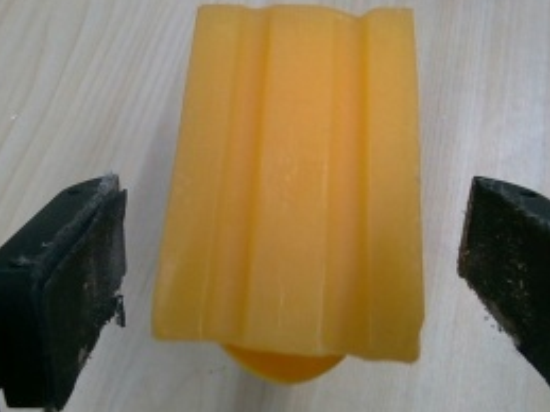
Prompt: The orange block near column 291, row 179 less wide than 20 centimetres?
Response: Yes.

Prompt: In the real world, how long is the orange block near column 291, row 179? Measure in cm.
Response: 11.7 centimetres.

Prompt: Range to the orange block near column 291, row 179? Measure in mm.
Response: 129 millimetres.

